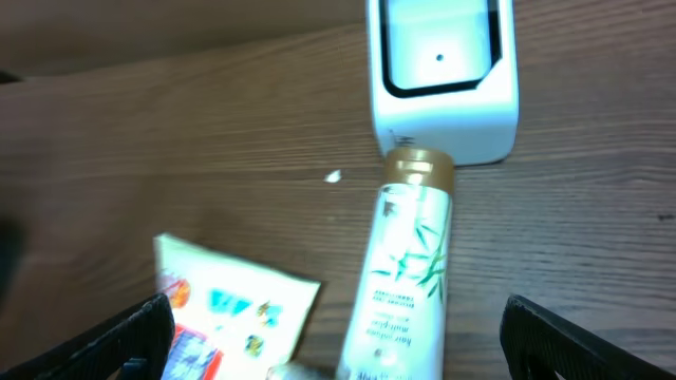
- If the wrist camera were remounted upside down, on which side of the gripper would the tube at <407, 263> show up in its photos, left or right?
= left
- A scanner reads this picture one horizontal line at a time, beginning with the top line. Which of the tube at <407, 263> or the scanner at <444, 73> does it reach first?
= the scanner
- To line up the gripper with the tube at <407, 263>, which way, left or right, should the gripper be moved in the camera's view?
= right
